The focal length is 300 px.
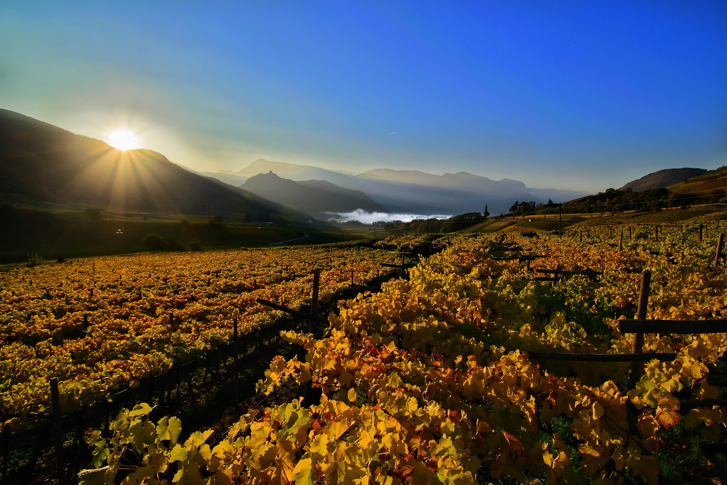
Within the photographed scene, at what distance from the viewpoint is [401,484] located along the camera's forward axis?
5.92ft

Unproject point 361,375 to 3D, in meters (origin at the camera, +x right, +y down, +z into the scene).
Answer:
(-0.02, 1.30, 2.93)

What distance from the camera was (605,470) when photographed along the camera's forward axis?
301 centimetres

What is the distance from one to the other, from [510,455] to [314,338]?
12.3 ft

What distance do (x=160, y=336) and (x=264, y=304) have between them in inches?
250

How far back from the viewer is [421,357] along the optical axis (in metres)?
3.64

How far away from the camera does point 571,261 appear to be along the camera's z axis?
42.7 ft

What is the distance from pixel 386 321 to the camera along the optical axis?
414 cm

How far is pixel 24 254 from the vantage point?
44.9 metres

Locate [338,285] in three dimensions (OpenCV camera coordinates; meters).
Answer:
(-1.48, 2.51, 17.50)

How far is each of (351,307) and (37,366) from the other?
28.5 ft

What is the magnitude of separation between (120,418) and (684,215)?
60021mm

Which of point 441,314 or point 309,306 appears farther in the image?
point 309,306

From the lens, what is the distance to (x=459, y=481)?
154 cm

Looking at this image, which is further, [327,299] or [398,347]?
[327,299]

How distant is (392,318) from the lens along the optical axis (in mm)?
4352

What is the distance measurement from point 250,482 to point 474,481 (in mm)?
1263

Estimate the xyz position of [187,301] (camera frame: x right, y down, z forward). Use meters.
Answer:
(-8.72, 2.90, 14.85)

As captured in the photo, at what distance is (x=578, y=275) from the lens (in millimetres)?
10211

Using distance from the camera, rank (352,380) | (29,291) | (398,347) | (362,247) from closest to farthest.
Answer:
(352,380) → (398,347) → (29,291) → (362,247)

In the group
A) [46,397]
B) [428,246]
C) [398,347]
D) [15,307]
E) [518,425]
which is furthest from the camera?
[428,246]

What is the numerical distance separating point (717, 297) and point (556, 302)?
2.83 meters

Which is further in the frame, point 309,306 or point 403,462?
point 309,306
